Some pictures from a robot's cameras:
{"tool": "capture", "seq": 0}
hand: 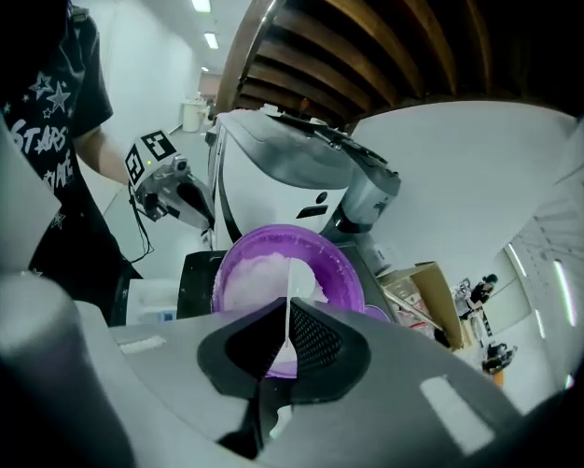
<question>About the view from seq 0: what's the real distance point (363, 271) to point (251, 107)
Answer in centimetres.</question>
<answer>173.0</answer>
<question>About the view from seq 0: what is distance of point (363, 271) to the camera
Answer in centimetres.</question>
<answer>42.7</answer>
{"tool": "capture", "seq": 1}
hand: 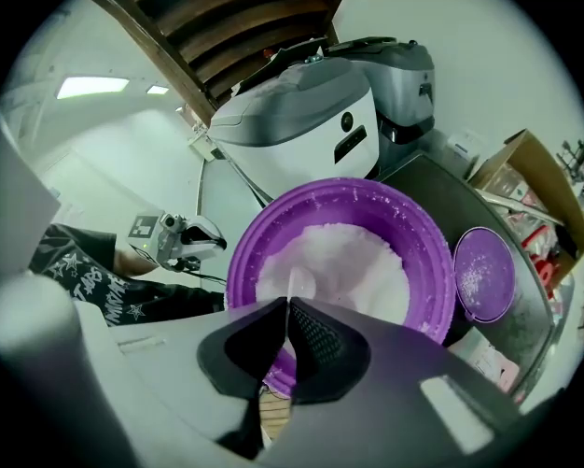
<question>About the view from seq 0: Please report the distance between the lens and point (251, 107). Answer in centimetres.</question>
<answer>113.8</answer>
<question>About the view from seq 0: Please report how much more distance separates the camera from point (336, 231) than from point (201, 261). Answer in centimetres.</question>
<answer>77.2</answer>
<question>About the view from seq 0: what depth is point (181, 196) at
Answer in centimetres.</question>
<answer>20.7</answer>
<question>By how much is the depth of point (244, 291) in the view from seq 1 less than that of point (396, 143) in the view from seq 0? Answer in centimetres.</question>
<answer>79.3</answer>
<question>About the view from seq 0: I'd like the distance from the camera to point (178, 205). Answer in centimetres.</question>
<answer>19.3</answer>
